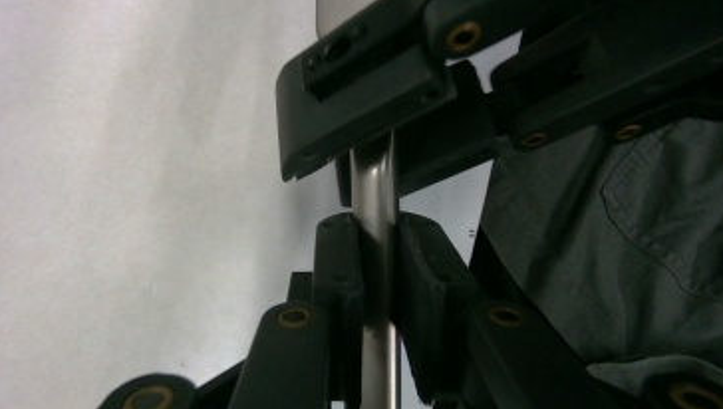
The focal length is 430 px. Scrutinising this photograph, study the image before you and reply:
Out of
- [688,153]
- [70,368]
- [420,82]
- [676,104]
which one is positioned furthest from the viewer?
[688,153]

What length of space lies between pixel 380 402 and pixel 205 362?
0.066 m

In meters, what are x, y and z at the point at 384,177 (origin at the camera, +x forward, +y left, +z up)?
(0.092, -0.005, 0.006)

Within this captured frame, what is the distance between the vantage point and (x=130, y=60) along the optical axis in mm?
122

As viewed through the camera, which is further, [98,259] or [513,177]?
[513,177]

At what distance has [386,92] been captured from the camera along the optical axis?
7.1cm

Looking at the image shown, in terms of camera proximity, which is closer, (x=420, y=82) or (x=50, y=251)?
(x=420, y=82)

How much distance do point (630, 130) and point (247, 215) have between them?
10.5cm

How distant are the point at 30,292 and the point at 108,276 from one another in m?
0.020

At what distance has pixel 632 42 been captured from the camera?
8.4 cm

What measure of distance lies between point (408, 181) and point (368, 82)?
0.034 m

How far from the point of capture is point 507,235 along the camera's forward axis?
223 millimetres

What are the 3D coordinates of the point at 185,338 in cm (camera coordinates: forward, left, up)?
(12.7, 5.3, -4.1)

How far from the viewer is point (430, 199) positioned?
152 mm

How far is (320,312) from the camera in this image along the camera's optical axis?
6.1cm

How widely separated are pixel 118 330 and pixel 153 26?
9.0cm

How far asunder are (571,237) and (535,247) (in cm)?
1.8

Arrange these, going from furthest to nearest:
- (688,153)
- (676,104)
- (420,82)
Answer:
(688,153) > (676,104) > (420,82)

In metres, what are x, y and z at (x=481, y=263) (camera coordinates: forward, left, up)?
(0.222, -0.061, -0.030)

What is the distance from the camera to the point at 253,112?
0.134 m

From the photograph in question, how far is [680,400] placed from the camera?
0.053 metres

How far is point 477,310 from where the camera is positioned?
0.065m

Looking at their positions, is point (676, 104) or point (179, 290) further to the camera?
point (179, 290)
